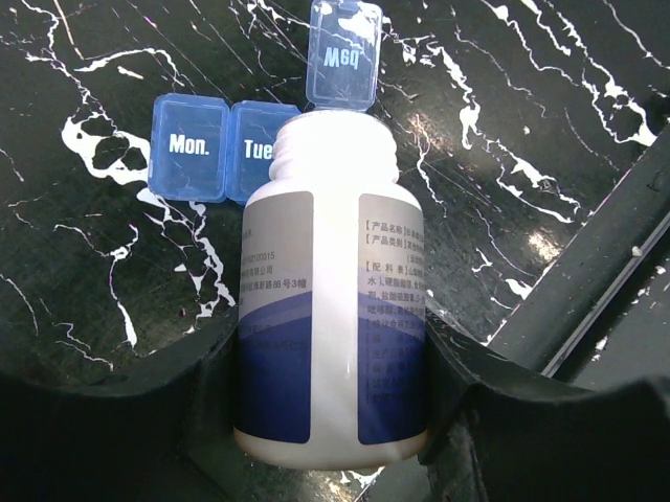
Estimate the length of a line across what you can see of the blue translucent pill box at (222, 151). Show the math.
True span ≈ 3.8 cm
Endpoints: (217, 201), (227, 104)
Span in the image = √((227 − 217)² + (201 − 104)²) = 98 px
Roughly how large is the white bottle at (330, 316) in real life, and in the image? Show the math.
True span ≈ 8.4 cm
Endpoints: (330, 110), (330, 469)
Span in the image = 469 − 110 = 359 px
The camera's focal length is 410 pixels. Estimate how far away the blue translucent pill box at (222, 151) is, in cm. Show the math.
Depth = focal length × true span ÷ span in the image = 410 × 3.8 ÷ 98 = 15.9 cm
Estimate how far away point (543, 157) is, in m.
0.20
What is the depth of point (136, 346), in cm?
16.9
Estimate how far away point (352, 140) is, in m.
0.10
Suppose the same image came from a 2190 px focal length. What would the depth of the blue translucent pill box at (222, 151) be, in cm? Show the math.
Depth = focal length × true span ÷ span in the image = 2190 × 3.8 ÷ 98 = 84.9 cm
